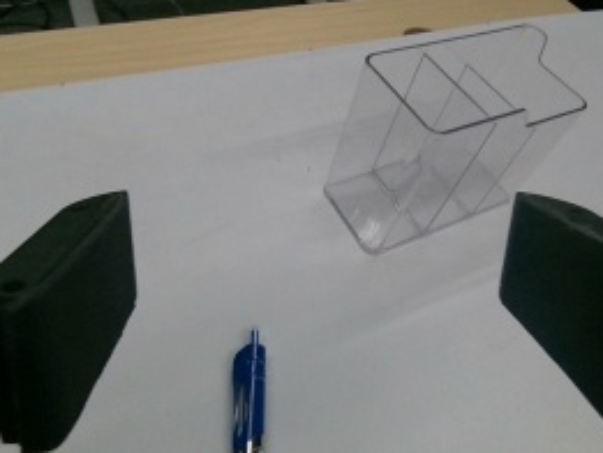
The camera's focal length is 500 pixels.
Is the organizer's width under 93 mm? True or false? False
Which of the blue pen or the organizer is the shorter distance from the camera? blue pen
